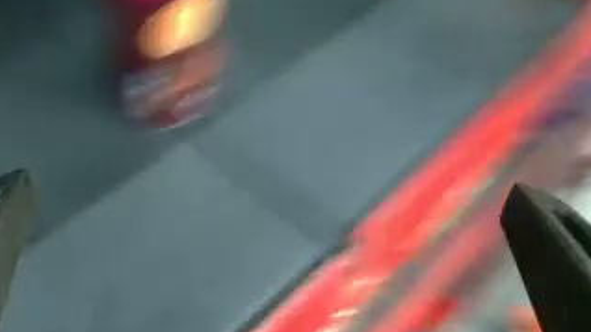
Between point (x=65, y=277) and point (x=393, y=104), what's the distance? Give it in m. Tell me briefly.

Looks like 0.262 m.

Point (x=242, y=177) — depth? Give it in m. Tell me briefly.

Around 0.395 m.

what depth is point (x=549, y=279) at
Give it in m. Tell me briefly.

Roughly 0.114 m.

